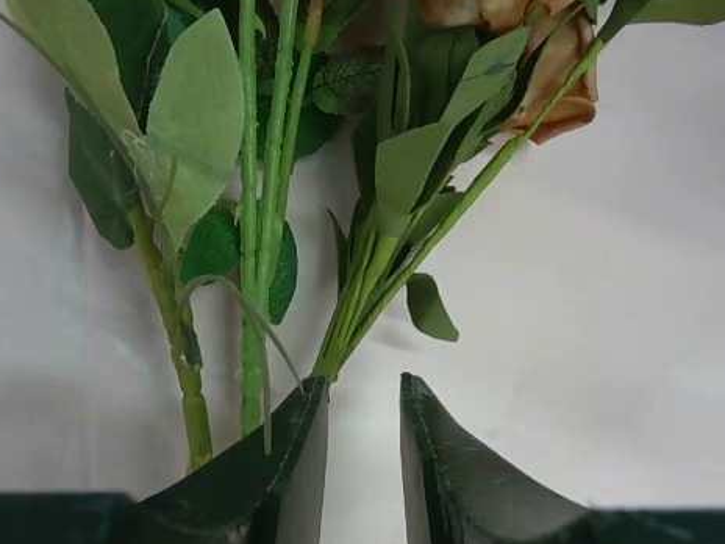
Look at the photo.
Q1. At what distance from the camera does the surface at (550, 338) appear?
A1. approximately 193 mm

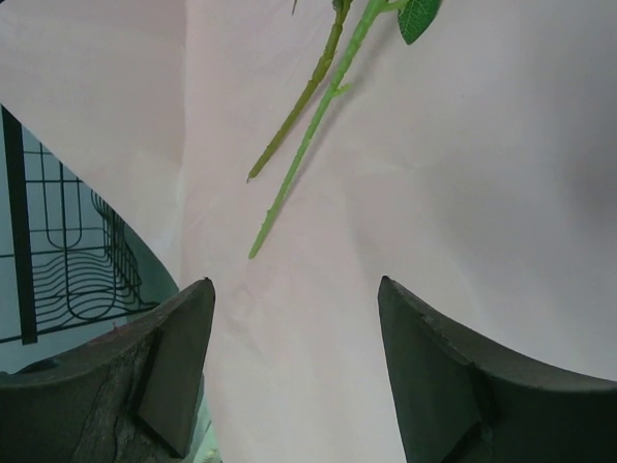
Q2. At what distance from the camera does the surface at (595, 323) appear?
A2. approximately 156 mm

